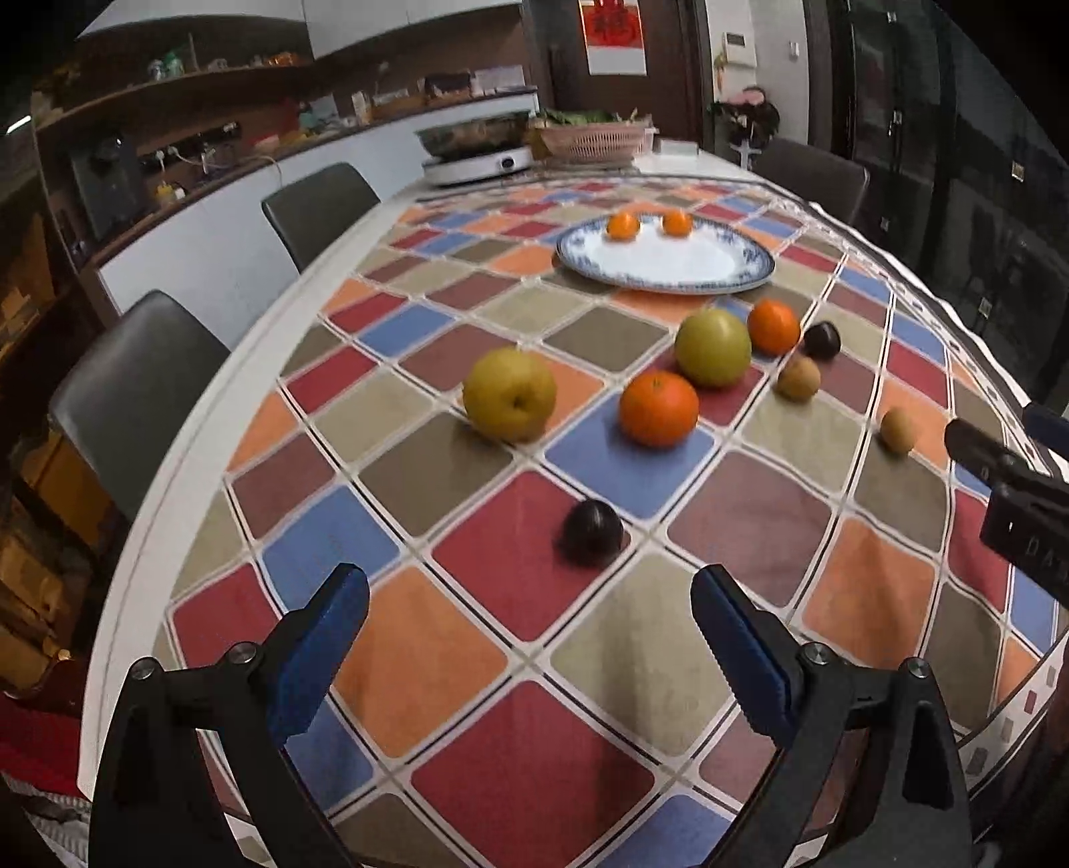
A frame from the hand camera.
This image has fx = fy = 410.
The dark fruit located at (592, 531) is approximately 3 cm in width.
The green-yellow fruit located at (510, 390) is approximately 5 cm in width.
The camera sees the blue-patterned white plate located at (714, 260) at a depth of 34 cm.
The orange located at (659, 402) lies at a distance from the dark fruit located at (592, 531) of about 7 cm.
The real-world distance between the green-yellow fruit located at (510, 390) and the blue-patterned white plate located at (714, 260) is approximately 29 cm.
